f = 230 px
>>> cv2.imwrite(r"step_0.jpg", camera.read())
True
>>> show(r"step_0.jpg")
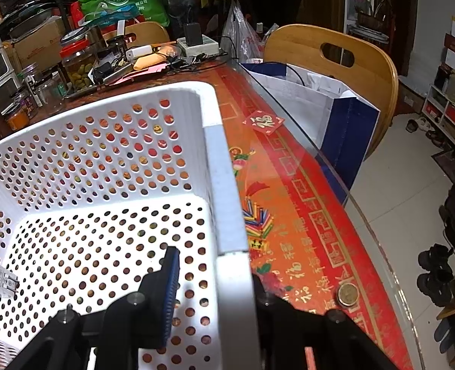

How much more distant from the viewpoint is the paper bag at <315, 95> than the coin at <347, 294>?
Just about 26.3 cm.
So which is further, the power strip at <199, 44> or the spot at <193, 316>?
I think the power strip at <199, 44>.
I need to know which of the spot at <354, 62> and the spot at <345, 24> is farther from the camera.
The spot at <345, 24>, by depth.
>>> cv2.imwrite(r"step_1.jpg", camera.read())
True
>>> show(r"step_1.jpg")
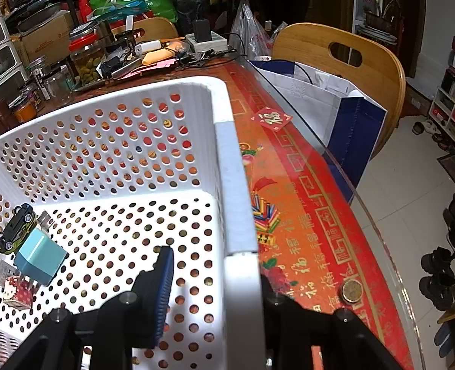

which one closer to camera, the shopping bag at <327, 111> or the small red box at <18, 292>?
The small red box is closer.
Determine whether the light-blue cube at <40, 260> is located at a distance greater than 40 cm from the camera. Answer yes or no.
no
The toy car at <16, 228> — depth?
The toy car at <16, 228> sits about 18.4 cm away.
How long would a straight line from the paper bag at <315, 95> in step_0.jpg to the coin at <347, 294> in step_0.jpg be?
They're about 38.9 cm apart.
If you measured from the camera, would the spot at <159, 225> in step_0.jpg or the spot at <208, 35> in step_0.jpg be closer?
Pretty sure it's the spot at <159, 225> in step_0.jpg.
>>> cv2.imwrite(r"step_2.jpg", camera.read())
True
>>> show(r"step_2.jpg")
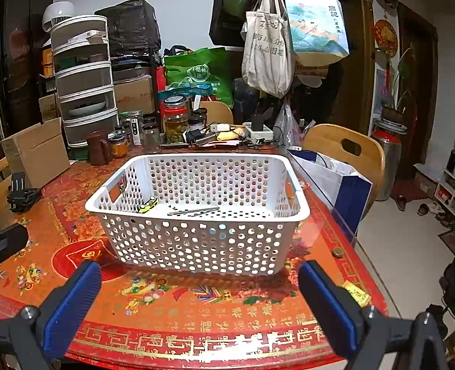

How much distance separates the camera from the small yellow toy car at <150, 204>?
Its depth is about 46.3 cm.
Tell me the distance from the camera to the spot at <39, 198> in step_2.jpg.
That's 54.1 cm.
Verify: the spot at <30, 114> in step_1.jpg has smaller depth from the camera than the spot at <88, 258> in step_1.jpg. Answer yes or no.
no
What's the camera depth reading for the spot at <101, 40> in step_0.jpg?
Depth: 52.6 cm.
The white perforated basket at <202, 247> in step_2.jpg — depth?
Its depth is about 29.8 cm.
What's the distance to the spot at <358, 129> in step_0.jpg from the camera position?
It's roughly 44.0 cm from the lens.
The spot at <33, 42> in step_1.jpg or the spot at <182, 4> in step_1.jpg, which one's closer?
Should be the spot at <33, 42> in step_1.jpg.
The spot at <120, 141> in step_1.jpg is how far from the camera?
About 19.7 cm from the camera.
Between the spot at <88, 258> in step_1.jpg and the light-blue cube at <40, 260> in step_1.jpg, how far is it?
5.1 cm
